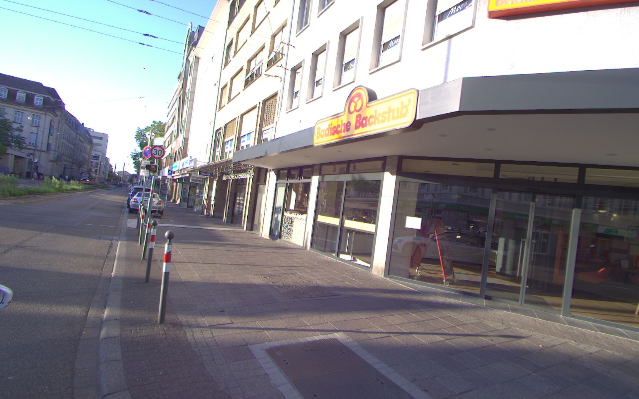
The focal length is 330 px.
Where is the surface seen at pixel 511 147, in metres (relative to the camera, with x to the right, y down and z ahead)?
(3.26, -1.00, 5.61)

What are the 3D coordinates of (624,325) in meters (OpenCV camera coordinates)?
(5.03, 1.87, 5.45)

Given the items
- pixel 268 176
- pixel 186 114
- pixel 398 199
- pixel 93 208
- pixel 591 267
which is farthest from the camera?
pixel 186 114

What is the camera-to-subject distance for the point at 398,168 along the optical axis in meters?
7.30

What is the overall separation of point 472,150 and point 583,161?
6.09 feet

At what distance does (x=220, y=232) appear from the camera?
13687 mm

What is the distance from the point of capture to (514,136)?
499 centimetres

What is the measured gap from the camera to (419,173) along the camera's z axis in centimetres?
705

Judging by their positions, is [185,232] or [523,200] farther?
[185,232]

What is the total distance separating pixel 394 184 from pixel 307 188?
5771mm

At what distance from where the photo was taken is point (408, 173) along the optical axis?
7185 mm

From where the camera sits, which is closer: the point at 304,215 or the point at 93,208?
the point at 304,215

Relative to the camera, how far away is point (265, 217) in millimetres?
13935

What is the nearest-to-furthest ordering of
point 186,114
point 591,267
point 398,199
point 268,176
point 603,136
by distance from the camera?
point 603,136 → point 398,199 → point 591,267 → point 268,176 → point 186,114

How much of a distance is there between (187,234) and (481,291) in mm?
9461

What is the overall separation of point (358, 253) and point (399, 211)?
3853mm

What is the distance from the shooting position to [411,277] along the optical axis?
736cm

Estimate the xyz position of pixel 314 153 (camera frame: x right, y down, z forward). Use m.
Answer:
(-0.19, -1.44, 9.02)

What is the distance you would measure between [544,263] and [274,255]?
695 cm

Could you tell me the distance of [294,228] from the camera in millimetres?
11763

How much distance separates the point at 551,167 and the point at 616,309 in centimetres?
348

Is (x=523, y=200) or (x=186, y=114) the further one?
(x=186, y=114)

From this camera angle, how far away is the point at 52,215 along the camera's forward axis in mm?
11769
